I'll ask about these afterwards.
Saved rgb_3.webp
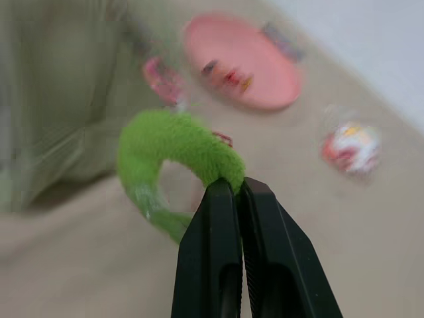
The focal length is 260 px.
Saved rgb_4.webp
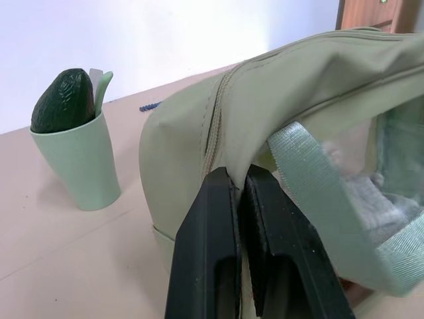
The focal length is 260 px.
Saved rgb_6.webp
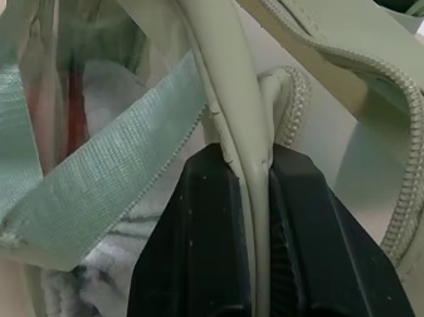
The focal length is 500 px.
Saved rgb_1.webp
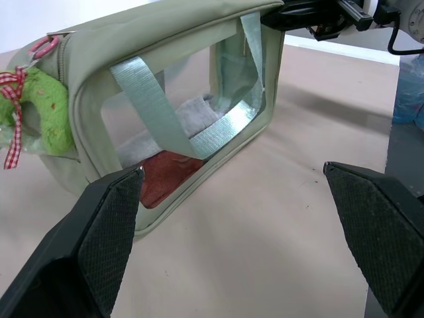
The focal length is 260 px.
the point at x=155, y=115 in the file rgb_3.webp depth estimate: 10.3 centimeters
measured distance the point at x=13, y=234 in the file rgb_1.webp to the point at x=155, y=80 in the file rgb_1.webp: 19.3 centimeters
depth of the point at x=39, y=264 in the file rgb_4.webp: 24.5 centimeters
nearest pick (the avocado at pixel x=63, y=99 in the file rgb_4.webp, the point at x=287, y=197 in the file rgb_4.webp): The point at x=287, y=197 in the file rgb_4.webp
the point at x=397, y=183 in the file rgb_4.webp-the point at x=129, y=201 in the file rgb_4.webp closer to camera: The point at x=397, y=183 in the file rgb_4.webp
